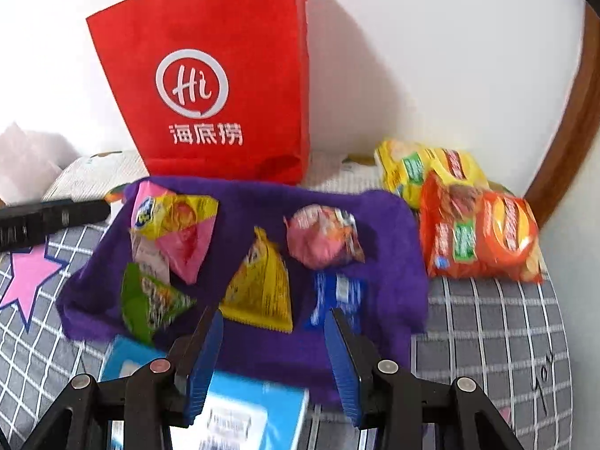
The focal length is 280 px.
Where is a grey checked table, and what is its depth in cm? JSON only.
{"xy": [491, 342], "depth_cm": 20.7}
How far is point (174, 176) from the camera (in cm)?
33.1
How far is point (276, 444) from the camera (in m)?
0.137
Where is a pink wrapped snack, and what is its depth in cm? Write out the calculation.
Location: (324, 237)
Opposite edges: (287, 245), (356, 228)
Span in pixels = √((356 − 287)² + (245 − 228)²) = 71 px
Actual span ≈ 6.6 cm
Depth = focal length × actual span / span in pixels = 280 × 6.6 / 71 = 26.0 cm
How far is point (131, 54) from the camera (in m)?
0.208
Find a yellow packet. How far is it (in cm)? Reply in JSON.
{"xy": [262, 291], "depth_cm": 23.0}
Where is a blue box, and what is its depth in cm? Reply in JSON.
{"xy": [233, 440], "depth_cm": 14.0}
